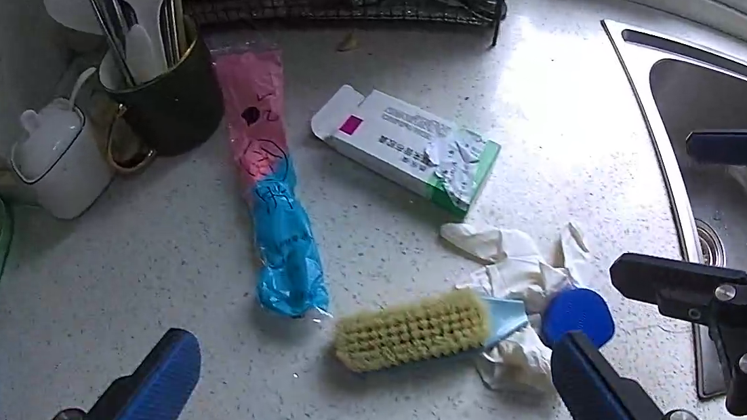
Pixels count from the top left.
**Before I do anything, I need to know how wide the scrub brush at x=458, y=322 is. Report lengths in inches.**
My estimate is 1.4 inches.

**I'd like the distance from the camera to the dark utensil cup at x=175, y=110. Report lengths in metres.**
It's about 0.289 metres away.

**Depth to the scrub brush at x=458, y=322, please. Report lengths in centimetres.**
23.0 centimetres from the camera.

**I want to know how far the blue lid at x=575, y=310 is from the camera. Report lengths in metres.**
Depth: 0.234 metres.

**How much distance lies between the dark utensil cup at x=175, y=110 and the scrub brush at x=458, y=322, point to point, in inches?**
Best guess: 10.0 inches.

